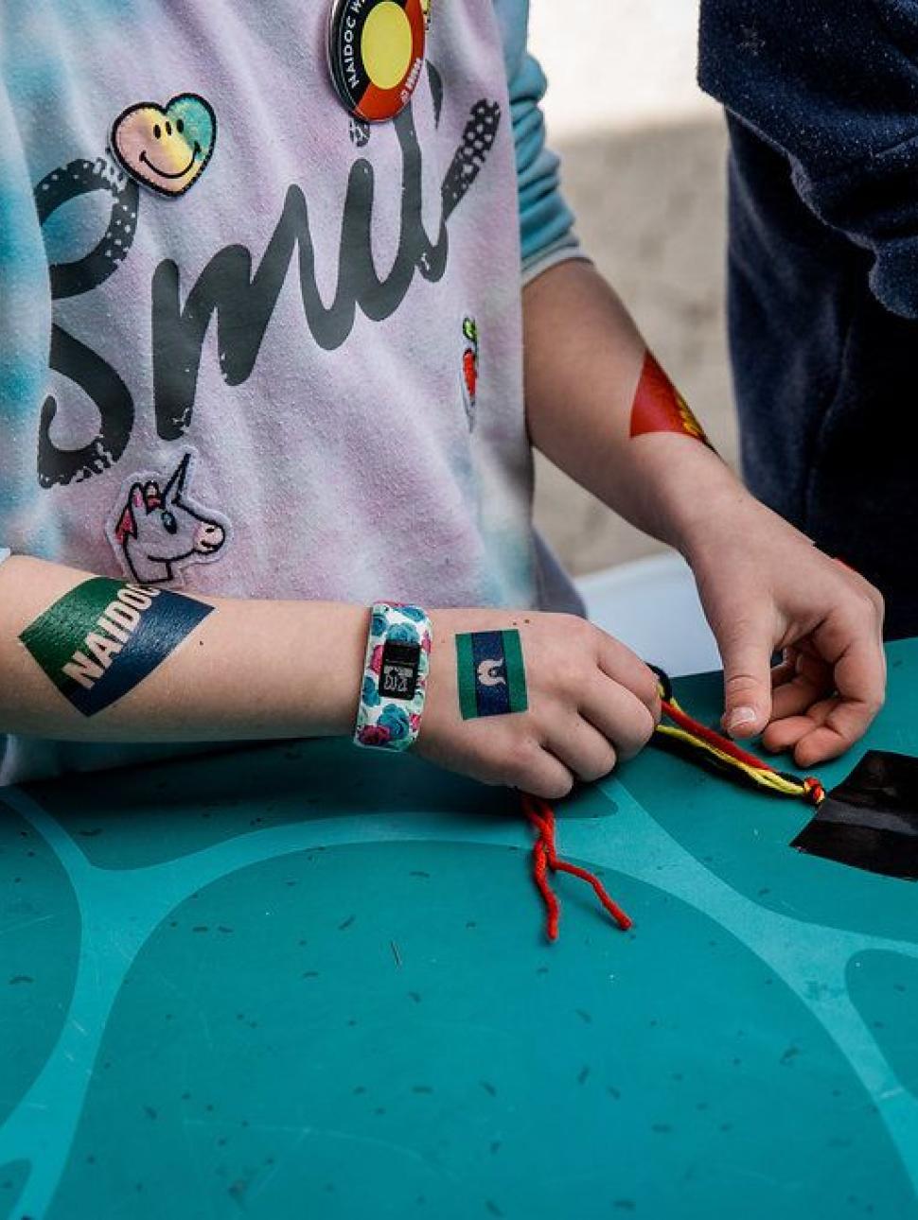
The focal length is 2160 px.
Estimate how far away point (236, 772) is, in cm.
76.8
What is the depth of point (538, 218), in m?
0.902
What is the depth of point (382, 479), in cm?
83.0
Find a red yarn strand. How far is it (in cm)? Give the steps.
Location: (558, 865)
Edge pixels: (522, 794), (623, 931)
Span in pixels = √((623 − 522)² + (931 − 794)²) = 170 px
Actual span ≈ 5.5 cm
Depth = focal length × actual span ÷ span in pixels = 2160 × 5.5 ÷ 170 = 69.9 cm
